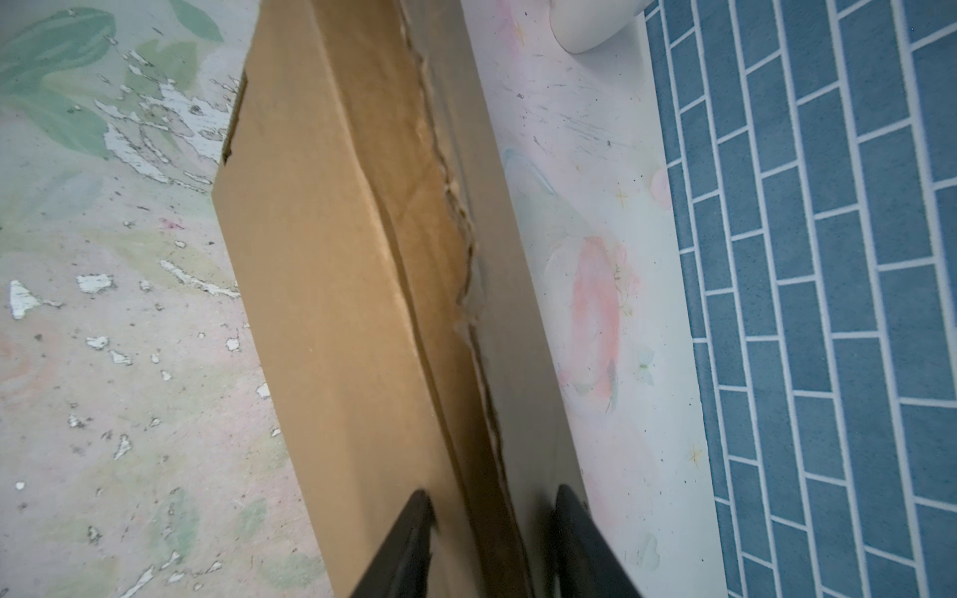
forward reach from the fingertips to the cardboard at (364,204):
2cm
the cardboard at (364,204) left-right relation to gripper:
left
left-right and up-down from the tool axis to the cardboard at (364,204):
left: 3cm and up: 7cm
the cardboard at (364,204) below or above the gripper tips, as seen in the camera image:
above
